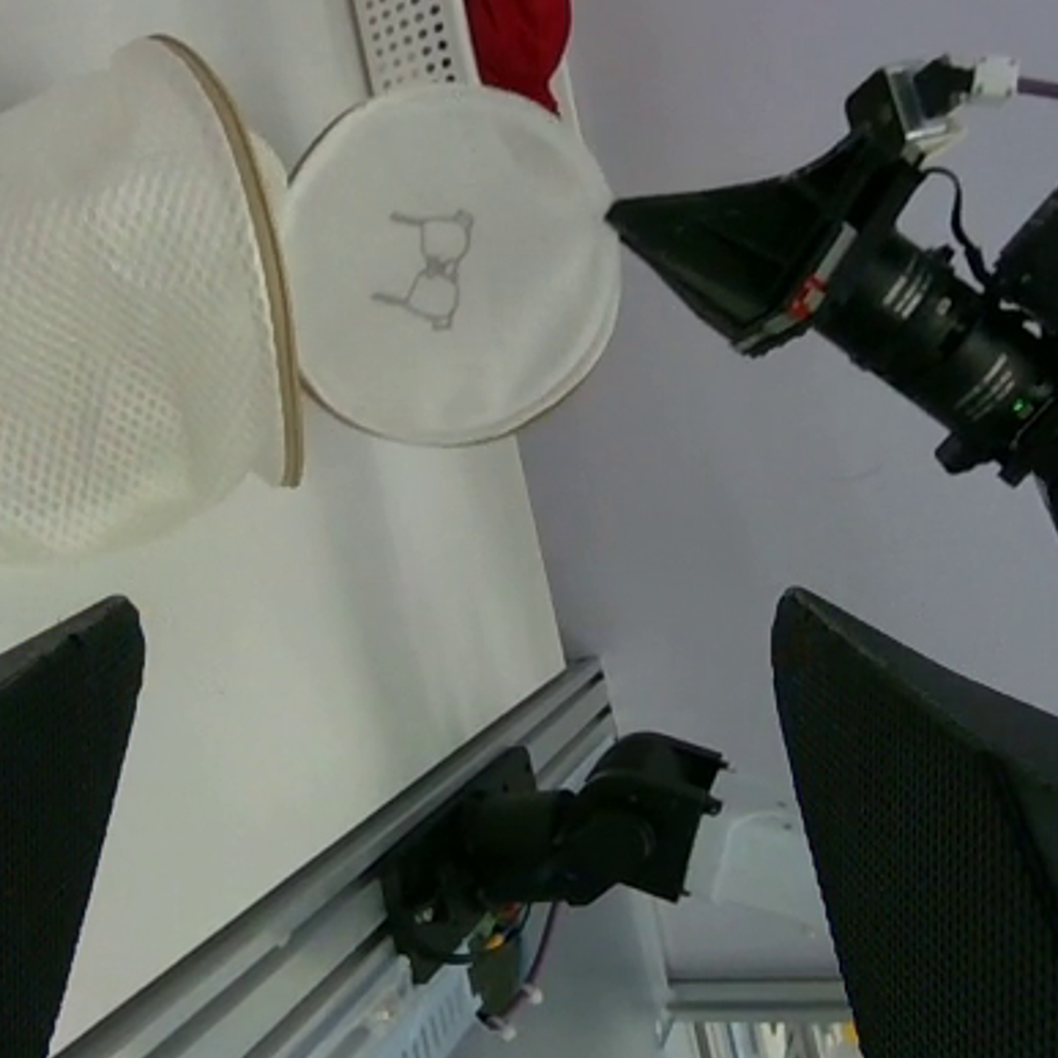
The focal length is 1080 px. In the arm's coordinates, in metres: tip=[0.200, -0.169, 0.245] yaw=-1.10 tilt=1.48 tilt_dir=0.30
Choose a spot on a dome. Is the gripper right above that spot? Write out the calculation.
Dome: pixel (47, 310)
Spot straight below the gripper: left of the picture
Error right in the picture ≈ 0.049 m
Error up in the picture ≈ 0.145 m
Picture right, in the arm's axes = (cos(yaw), sin(yaw)) = (cos(-1.10), sin(-1.10)) = (0.454, -0.891)
Picture up, in the arm's axes = (-sin(yaw), cos(yaw)) = (0.891, 0.454)
Move = error right × picture right + error up × picture up = 0.049 × (0.454, -0.891) + 0.145 × (0.891, 0.454) = (0.151, 0.022) m
Target = tip + move = (0.200, -0.169) + (0.151, 0.022) = (0.351, -0.147) m
Distance to move = √(0.151² + 0.022²) = 0.153 m
Lined up (within 0.02 m)? 0.153 ≥ 0.02, so no
